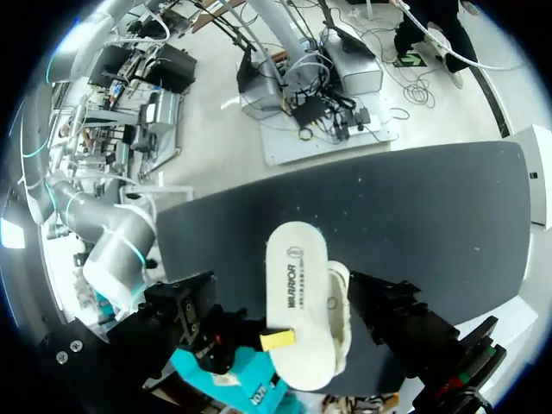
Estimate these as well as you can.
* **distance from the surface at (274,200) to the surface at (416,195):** 269 millimetres
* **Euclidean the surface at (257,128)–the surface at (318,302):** 1250 millimetres
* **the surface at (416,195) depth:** 255 millimetres
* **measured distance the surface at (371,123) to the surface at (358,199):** 745 millimetres
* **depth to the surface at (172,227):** 510 millimetres
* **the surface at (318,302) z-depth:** 173 millimetres
